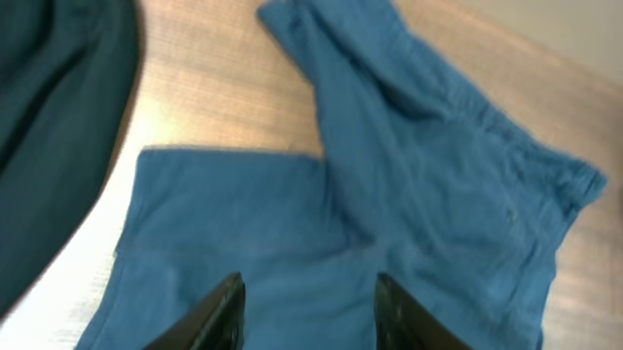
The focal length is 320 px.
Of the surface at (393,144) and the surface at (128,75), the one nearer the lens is the surface at (128,75).
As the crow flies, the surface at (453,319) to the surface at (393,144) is 20 centimetres.
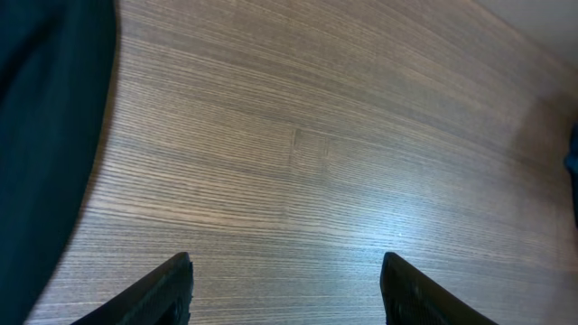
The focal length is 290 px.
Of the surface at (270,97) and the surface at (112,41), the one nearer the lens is the surface at (112,41).
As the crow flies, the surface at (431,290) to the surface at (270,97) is 22 centimetres.
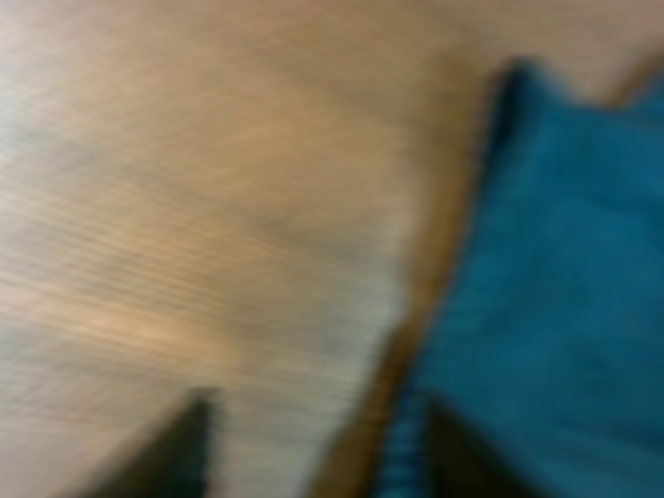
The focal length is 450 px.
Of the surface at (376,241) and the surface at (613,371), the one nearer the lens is the surface at (376,241).
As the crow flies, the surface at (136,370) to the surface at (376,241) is 9 centimetres.
